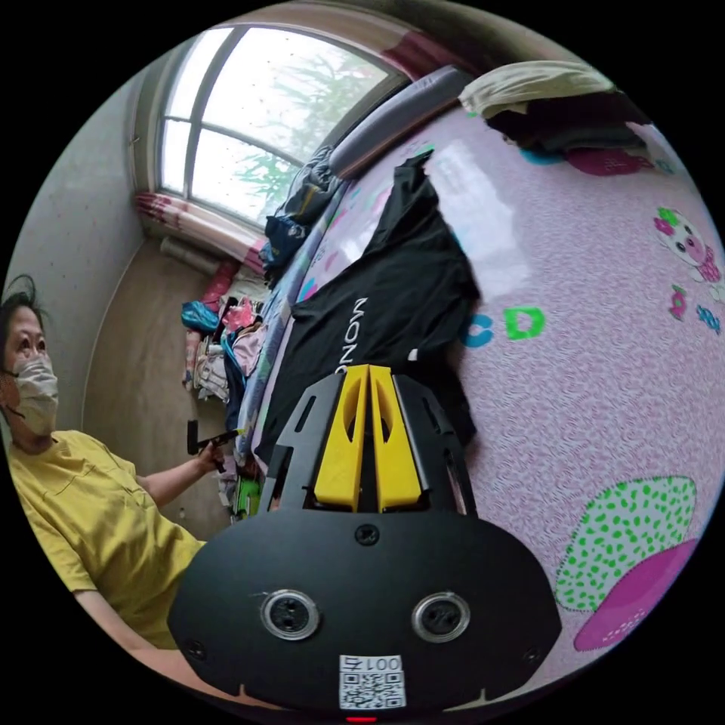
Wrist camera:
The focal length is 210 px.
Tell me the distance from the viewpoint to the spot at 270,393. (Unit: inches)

It's roughly 30.8 in from the lens.

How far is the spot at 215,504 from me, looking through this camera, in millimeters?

It's about 2109 mm away.

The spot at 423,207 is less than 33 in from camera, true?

yes

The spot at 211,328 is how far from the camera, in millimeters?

About 1909 mm.

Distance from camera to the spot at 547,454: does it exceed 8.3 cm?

yes

